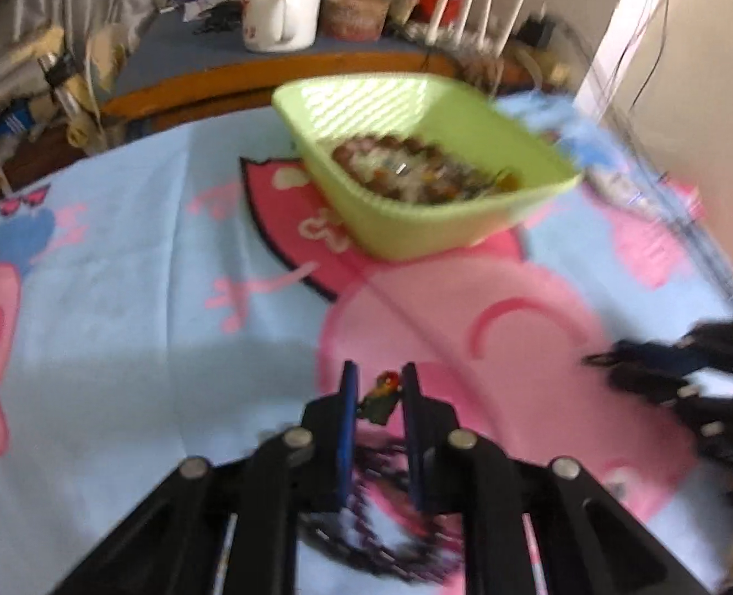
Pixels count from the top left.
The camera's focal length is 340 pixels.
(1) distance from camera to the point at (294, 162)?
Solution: Looking through the camera, the point at (294, 162) is about 23 centimeters away.
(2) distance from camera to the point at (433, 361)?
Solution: Looking through the camera, the point at (433, 361) is about 15 centimeters away.
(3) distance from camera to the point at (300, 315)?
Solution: Looking through the camera, the point at (300, 315) is about 16 centimeters away.
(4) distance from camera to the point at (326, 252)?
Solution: Looking through the camera, the point at (326, 252) is about 18 centimeters away.
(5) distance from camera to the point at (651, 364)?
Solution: Looking through the camera, the point at (651, 364) is about 14 centimeters away.
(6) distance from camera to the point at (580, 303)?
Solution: Looking through the camera, the point at (580, 303) is about 19 centimeters away.
